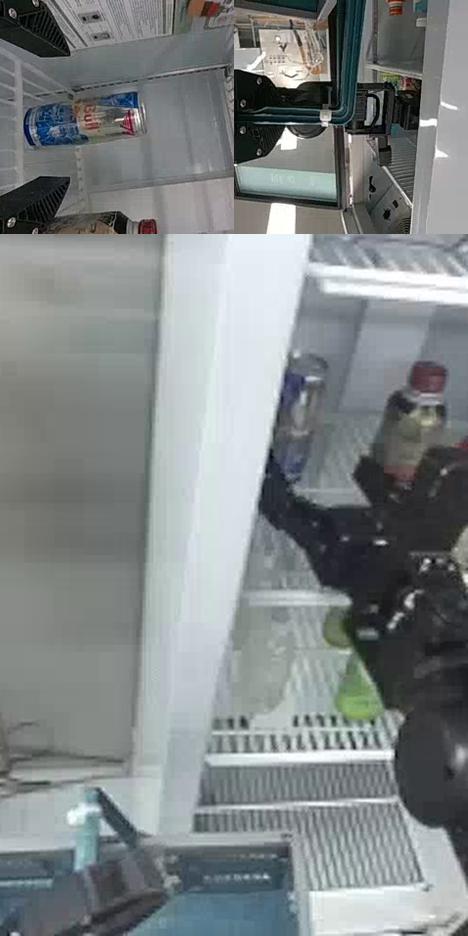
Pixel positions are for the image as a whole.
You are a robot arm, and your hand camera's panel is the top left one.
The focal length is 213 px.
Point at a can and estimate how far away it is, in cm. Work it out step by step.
Position in the image: (107, 116)
Opposite edges: (25, 130), (144, 111)
Size in the image = √((144 − 25)² + (130 − 111)²) = 121 px
Actual size ≈ 13.1 cm
Distance from the camera = focal length × actual size ÷ size in the image = 213 × 13.1 ÷ 121 = 23.1 cm
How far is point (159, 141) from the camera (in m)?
0.388
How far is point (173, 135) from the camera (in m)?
0.388
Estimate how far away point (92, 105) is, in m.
0.229
